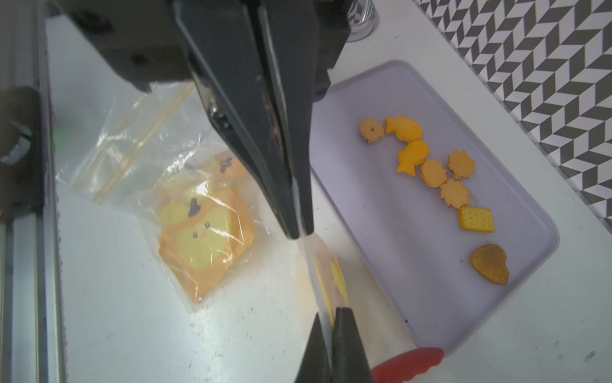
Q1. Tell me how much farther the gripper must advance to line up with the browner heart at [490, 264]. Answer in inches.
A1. Approximately 6.1 inches

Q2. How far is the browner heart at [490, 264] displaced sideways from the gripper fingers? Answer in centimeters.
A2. 22.1 centimeters right

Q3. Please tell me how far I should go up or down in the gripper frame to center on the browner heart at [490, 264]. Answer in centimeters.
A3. 10.9 centimeters down

